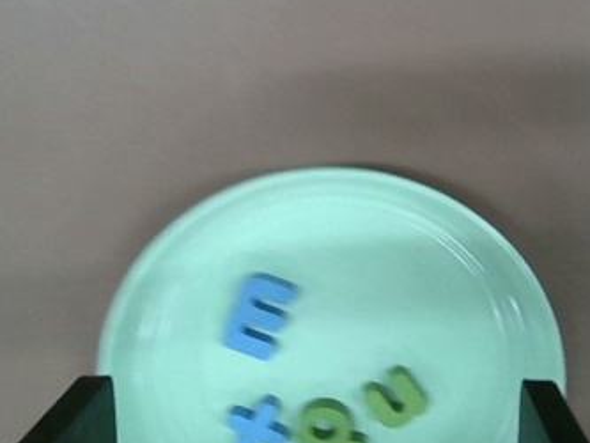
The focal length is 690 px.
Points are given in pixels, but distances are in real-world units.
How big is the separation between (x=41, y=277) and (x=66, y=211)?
0.034 m

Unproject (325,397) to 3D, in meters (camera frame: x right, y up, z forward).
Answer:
(0.015, -0.081, 0.328)

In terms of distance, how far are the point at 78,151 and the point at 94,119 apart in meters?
0.016

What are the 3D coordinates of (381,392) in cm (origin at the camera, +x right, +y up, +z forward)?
(4.0, -7.8, 32.0)

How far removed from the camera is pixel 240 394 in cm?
33.1

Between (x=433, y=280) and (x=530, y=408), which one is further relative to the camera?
(x=433, y=280)

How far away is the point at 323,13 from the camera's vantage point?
284 millimetres

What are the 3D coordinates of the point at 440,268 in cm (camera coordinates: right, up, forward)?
(6.5, -2.1, 30.6)

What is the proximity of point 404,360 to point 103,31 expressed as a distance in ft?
0.648

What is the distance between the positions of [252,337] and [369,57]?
0.134m

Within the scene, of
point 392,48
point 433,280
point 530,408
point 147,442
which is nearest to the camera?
point 530,408

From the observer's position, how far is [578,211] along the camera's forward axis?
0.980 ft

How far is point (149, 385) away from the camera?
327mm

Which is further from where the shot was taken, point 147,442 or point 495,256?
point 147,442

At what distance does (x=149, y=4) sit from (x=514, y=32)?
0.155m

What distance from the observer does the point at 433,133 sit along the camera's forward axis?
29.4 centimetres

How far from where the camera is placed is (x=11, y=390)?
0.343 meters

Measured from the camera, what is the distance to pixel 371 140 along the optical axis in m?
0.297

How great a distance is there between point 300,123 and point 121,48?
0.082 meters

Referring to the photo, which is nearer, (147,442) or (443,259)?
(443,259)

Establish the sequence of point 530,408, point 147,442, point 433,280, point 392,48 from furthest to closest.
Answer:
point 147,442 > point 433,280 > point 392,48 > point 530,408

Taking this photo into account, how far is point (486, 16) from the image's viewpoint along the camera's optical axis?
0.914 feet

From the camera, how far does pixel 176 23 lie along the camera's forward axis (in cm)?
29.0
